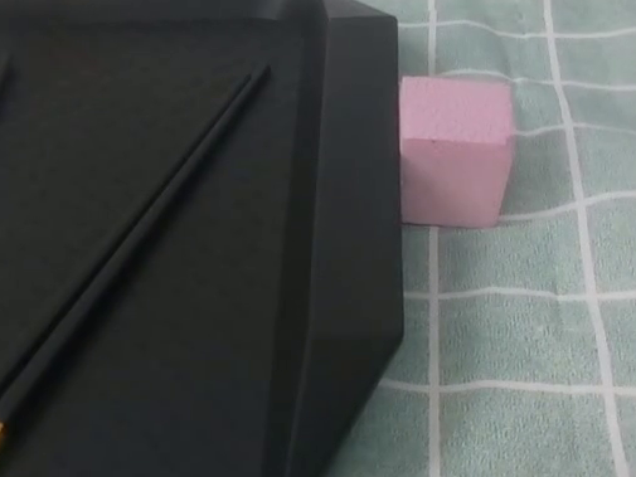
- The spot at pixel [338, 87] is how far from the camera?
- Around 40.8 cm
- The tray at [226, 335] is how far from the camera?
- Around 34.8 cm
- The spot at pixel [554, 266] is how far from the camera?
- Around 36.3 cm
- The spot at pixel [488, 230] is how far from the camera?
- Around 38.0 cm
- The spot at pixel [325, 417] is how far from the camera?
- Around 28.5 cm
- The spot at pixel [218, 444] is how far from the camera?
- Around 31.3 cm
